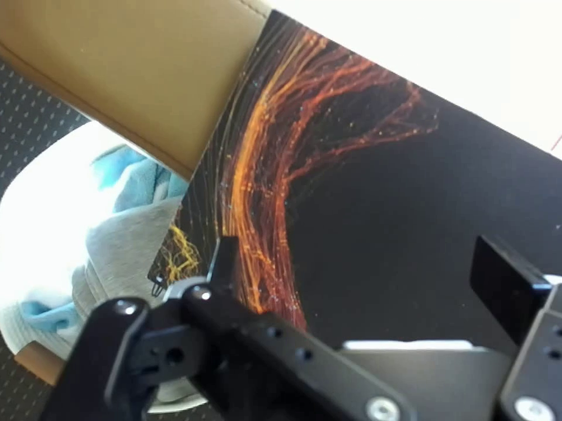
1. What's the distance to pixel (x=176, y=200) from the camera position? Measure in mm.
Approximately 628 millimeters.
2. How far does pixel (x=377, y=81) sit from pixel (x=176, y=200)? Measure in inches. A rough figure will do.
19 inches or so.
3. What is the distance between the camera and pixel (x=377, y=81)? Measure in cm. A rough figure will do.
About 20 centimeters from the camera.
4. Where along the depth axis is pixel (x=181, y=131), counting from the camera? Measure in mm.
About 219 millimeters from the camera.
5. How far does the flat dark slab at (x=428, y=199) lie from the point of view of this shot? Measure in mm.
It's about 204 millimeters away.
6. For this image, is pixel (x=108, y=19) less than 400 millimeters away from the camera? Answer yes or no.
yes
